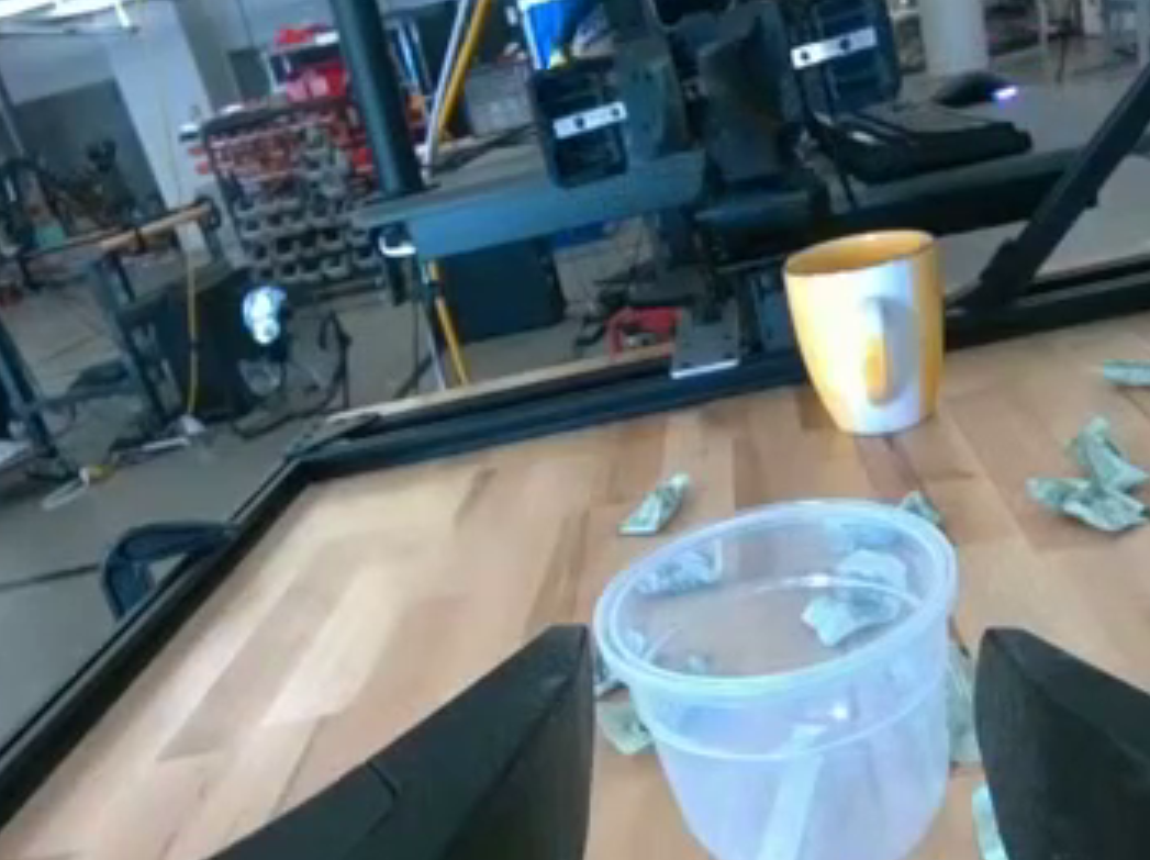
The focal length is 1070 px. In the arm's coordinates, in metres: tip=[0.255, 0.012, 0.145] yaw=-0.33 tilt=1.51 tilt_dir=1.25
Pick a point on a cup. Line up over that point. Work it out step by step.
Cup: at (861, 281)
Spot straight below the gripper: below the image
Error right in the image ≈ 0.054 m
Error up in the image ≈ 0.374 m
Image right, in the arm's axes = (cos(yaw), sin(yaw)) = (cos(-0.33), sin(-0.33)) = (0.946, -0.324)
Image up, in the arm's axes = (-sin(yaw), cos(yaw)) = (0.324, 0.946)
Move = error right × image right + error up × image up = 0.054 × (0.946, -0.324) + 0.374 × (0.324, 0.946) = (0.172, 0.336) m
New position = tip + move = (0.255, 0.012) + (0.172, 0.336) = (0.427, 0.348) m
Distance to move = √(0.172² + 0.336²) = 0.377 m
Lined up before moving (within 0.02 m)? 0.377 ≥ 0.02, so no
